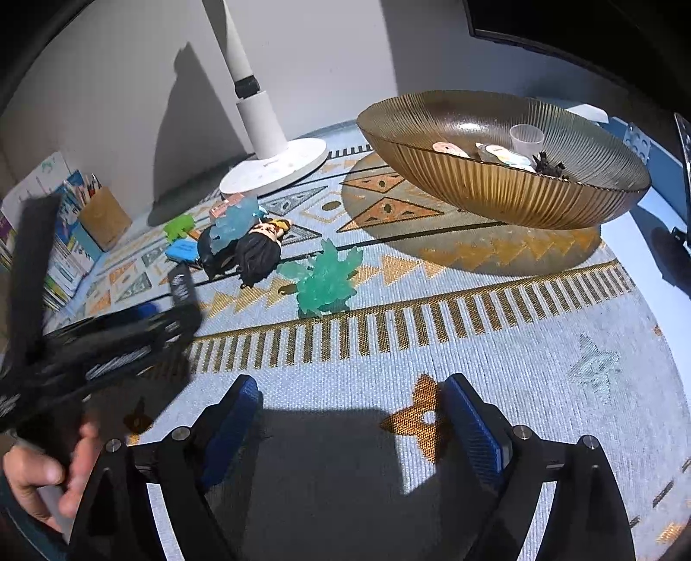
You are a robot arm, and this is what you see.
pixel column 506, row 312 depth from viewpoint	13.0 centimetres
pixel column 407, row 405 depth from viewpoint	11.5 centimetres
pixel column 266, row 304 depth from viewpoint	17.5 centimetres
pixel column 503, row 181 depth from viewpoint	10.1 centimetres
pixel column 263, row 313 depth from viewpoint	17.0 centimetres
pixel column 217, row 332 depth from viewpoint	17.0 centimetres
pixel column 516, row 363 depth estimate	11.2 centimetres
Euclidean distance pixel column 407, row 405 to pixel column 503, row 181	11.6 centimetres
